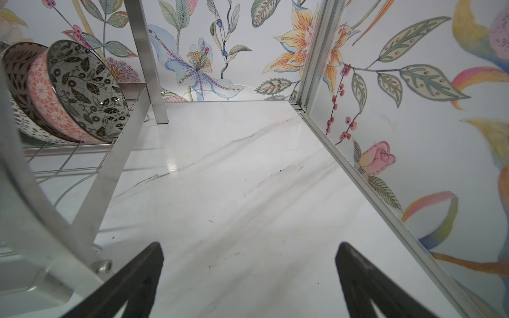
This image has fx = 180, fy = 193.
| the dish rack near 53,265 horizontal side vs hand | left |
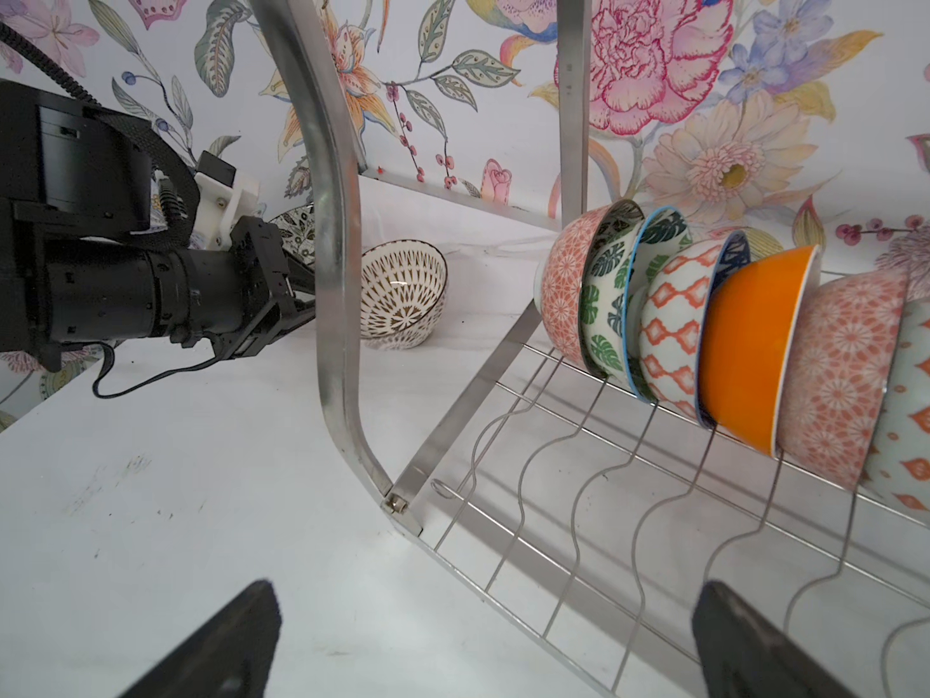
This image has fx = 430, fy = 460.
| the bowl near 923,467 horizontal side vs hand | right |
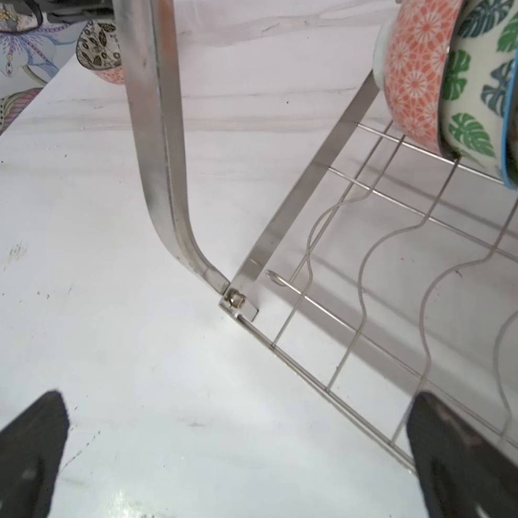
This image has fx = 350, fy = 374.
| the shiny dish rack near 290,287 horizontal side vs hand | right |
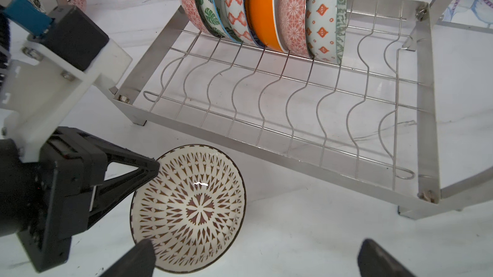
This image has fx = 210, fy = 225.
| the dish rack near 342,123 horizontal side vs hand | right |
